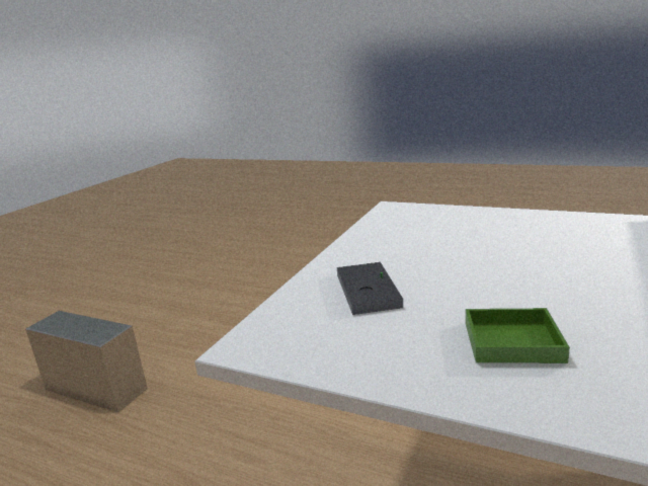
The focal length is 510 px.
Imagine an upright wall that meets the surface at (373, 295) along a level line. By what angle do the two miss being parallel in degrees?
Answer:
about 86°
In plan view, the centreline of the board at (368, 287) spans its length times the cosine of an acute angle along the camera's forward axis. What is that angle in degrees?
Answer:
about 6°
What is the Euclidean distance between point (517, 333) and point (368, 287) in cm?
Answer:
about 28.3 centimeters
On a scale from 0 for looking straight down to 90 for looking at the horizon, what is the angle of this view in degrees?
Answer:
about 69°
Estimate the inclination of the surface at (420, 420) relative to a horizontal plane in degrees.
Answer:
about 90°
